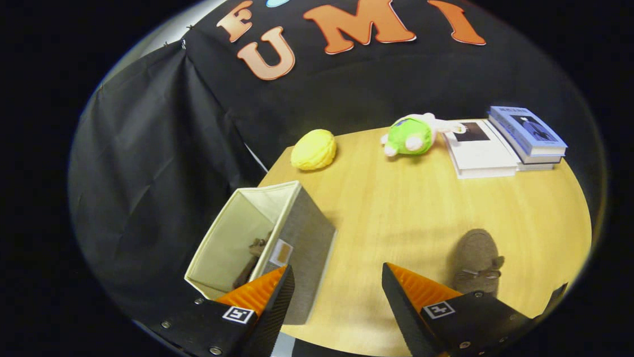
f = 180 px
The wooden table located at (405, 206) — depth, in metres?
It's roughly 0.366 metres from the lens.
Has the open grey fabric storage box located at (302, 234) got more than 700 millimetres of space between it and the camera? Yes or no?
No.
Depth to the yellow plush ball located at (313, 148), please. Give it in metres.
Estimated at 0.583 metres.
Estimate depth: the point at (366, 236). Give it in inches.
Its depth is about 14.0 inches.
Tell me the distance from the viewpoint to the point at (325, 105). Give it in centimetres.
Looks like 79.0 centimetres.
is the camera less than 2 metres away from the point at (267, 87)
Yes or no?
Yes.
